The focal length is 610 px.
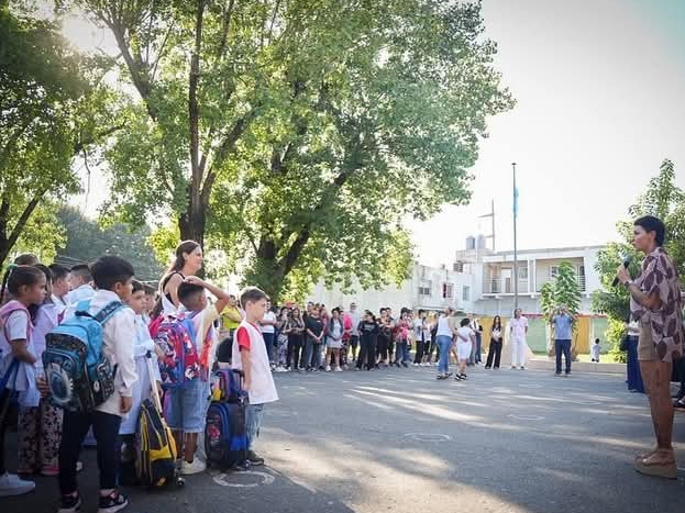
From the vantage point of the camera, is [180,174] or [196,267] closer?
[196,267]

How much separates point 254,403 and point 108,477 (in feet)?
5.18

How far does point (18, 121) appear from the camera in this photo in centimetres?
1800

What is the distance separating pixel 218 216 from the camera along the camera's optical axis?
2323cm

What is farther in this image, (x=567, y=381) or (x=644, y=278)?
(x=567, y=381)

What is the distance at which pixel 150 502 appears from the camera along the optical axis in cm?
468

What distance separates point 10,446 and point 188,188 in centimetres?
1263

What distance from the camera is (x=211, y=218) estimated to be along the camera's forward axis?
76.1 feet

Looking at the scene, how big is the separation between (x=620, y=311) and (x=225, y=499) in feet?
81.6

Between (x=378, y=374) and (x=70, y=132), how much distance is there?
1252cm

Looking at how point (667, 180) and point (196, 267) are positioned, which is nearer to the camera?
point (196, 267)

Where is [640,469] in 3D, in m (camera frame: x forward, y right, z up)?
(5.58, 2.76, -1.97)

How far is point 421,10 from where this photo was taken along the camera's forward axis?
2321 cm

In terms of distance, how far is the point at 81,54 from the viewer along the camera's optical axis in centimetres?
1834

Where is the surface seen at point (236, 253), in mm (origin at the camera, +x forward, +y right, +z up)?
(27609, -4776, 149)

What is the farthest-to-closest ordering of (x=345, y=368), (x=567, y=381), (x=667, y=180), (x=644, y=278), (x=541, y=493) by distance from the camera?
(x=667, y=180)
(x=345, y=368)
(x=567, y=381)
(x=644, y=278)
(x=541, y=493)

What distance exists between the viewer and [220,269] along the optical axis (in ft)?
91.2

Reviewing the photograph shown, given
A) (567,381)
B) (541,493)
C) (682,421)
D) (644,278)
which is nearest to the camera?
(541,493)

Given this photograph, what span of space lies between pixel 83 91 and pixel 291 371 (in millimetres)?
10331

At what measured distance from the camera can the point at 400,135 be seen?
22993mm

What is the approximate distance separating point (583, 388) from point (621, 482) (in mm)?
10099

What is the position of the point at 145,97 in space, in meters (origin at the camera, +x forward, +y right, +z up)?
(19.23, -6.19, 5.01)

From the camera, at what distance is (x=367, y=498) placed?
15.7 ft
